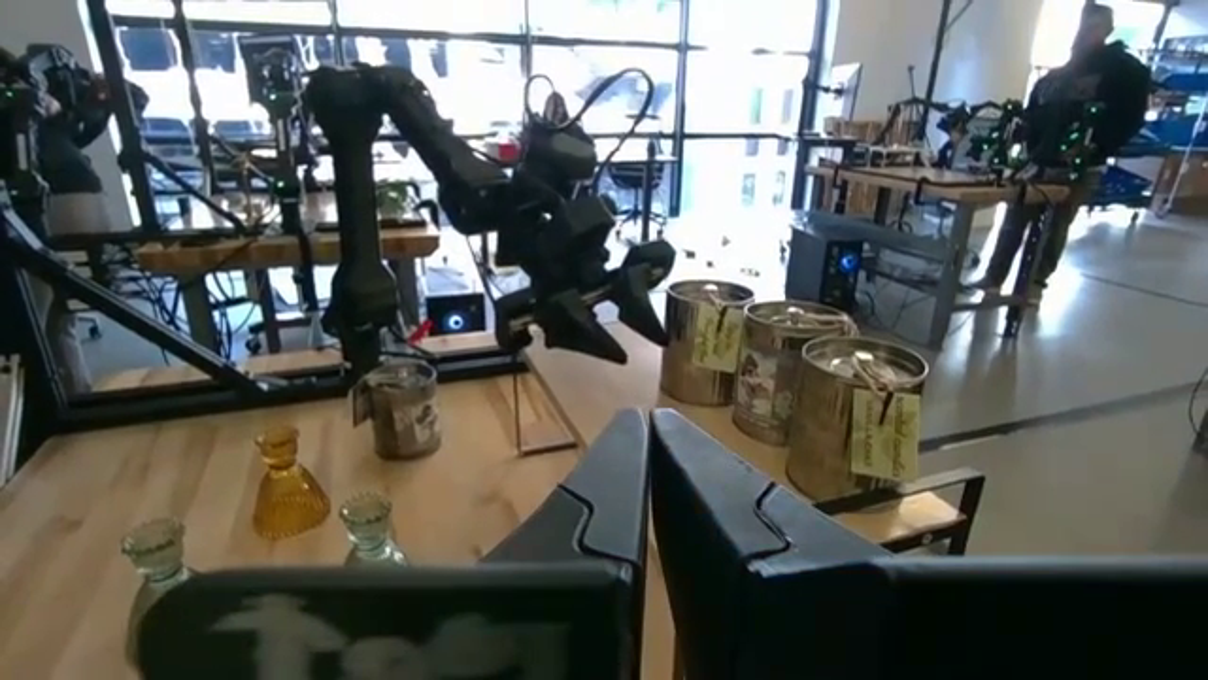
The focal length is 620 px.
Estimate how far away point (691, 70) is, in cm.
453.7
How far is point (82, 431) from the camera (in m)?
0.73
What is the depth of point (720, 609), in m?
0.07
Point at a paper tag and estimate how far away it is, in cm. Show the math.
Pixel: (882, 444)
Endpoints: (883, 478), (887, 398)
Apparent span = √((887 − 883)² + (478 − 398)²) = 80 px
Physical span ≈ 4.6 cm
Distance = focal length × physical span ÷ apparent span = 620 × 4.6 ÷ 80 = 35.6 cm
